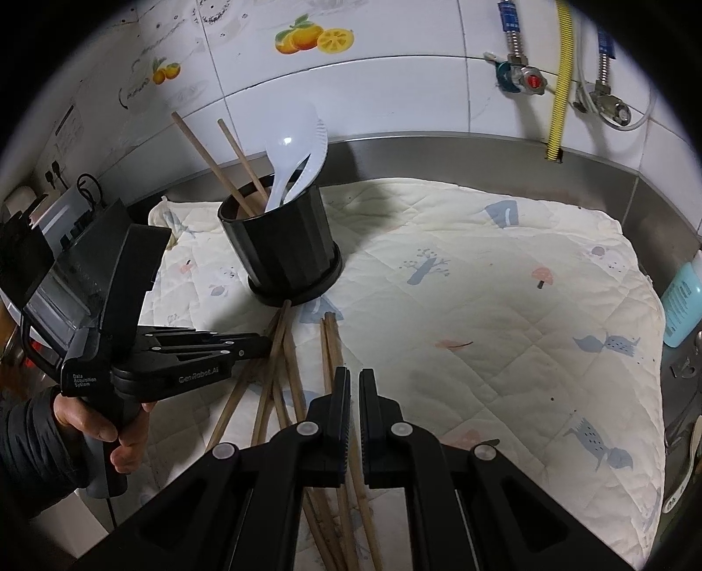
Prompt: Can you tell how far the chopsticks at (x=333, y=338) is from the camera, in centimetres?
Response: 24.3

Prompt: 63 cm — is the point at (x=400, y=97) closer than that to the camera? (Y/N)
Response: Y.

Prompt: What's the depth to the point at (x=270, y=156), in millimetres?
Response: 260

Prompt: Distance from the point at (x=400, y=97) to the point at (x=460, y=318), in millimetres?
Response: 275

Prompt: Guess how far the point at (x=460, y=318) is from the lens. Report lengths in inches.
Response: 9.2

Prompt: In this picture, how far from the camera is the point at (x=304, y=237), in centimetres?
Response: 23.9

